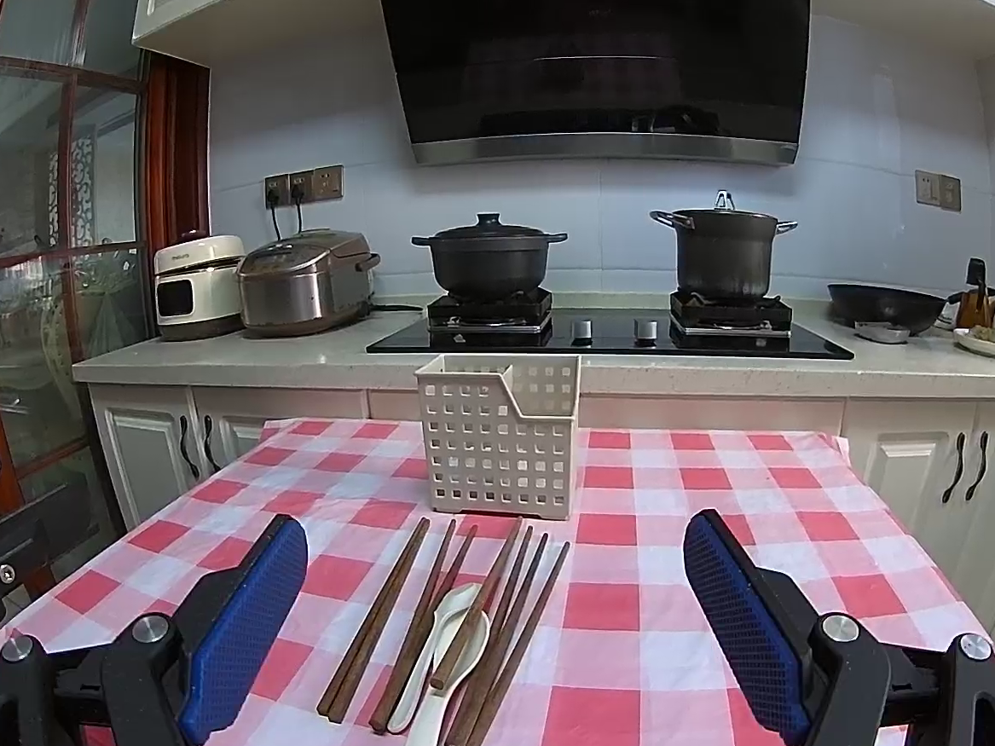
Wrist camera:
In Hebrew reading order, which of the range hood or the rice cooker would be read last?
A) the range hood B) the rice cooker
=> B)
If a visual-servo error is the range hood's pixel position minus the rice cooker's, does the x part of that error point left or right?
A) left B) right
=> B)
